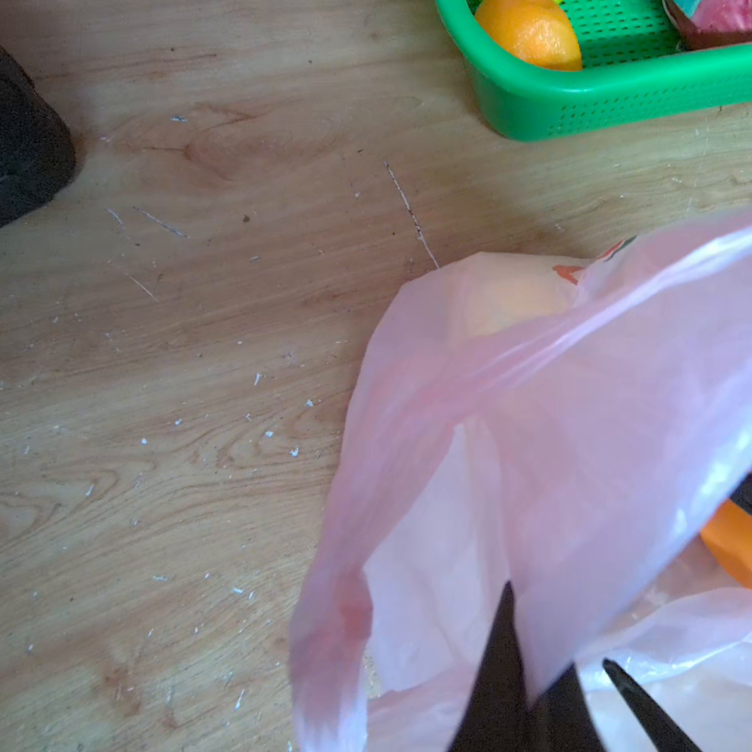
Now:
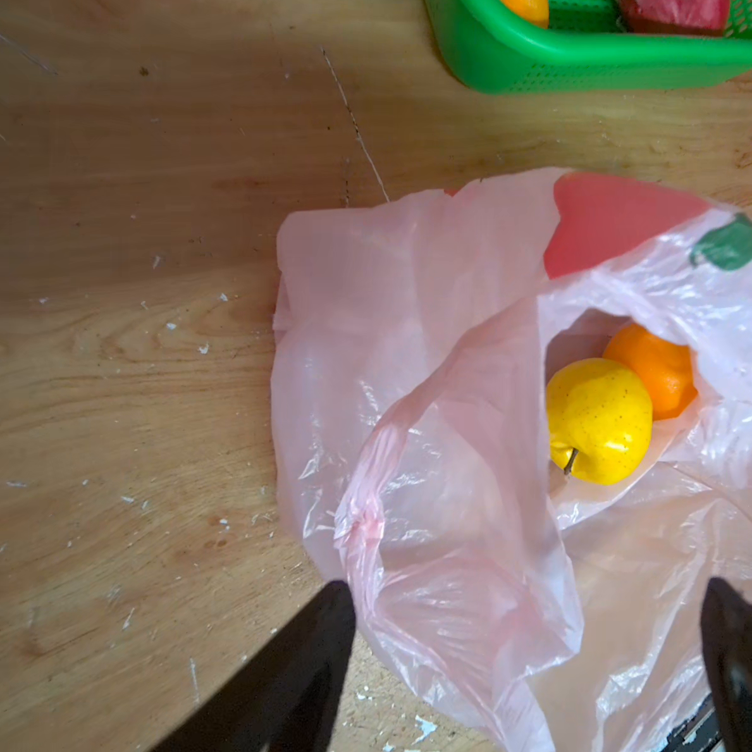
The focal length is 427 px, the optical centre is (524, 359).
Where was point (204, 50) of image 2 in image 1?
[290, 190]
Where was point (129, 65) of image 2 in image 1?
[236, 216]
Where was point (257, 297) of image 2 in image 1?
[337, 399]
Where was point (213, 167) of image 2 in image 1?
[299, 288]
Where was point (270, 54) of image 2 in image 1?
[342, 179]
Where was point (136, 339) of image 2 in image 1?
[243, 448]
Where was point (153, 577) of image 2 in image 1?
[257, 662]
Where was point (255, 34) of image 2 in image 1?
[329, 165]
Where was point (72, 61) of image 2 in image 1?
[197, 224]
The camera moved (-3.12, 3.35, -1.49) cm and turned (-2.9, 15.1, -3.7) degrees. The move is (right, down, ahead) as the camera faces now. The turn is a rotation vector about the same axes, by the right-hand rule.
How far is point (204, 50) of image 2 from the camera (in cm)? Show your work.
Match in image 1: (290, 190)
Lens distortion: small, but non-square pixels can throw off triangulation
Depth ≈ 23.7 cm
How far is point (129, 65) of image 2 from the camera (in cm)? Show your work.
Match in image 1: (236, 216)
Lens distortion: small, but non-square pixels can throw off triangulation
Depth ≈ 22.1 cm
